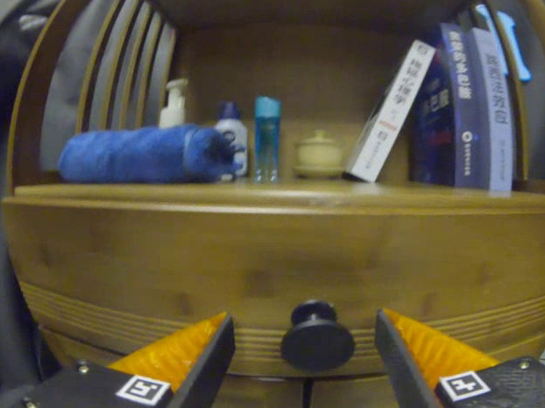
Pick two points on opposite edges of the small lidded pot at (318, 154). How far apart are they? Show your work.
Physical size ≈ 6.8 cm
Edge pixels: (295, 154), (343, 154)
Size in pixels = 343 - 295 = 48 px
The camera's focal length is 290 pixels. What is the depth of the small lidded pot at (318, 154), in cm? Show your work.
Distance from the camera = focal length × physical size / size in pixels = 290 × 6.8 / 48 = 41.1 cm
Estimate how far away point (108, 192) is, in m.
0.153
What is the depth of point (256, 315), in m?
0.153
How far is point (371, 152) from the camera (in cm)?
34.3
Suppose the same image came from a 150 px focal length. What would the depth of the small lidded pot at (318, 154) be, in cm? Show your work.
Distance from the camera = focal length × physical size / size in pixels = 150 × 6.8 / 48 = 21.2 cm
